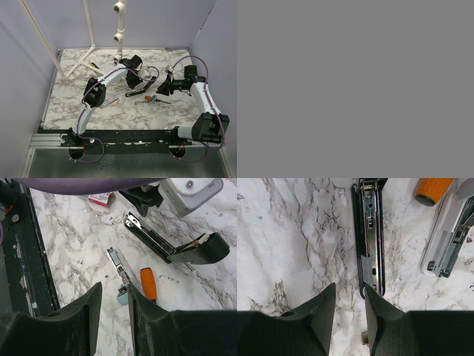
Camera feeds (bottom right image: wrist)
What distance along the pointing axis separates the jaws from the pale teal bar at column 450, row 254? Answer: 4.1 cm or so.
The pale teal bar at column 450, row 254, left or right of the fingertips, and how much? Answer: Something like 11.8 cm to the right.
